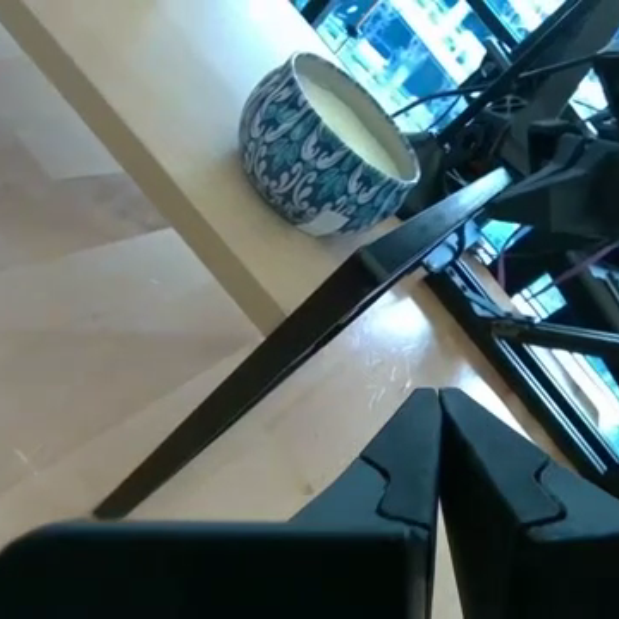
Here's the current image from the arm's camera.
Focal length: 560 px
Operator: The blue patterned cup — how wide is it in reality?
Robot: About 57 mm.
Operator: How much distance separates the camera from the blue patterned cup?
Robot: About 163 mm.
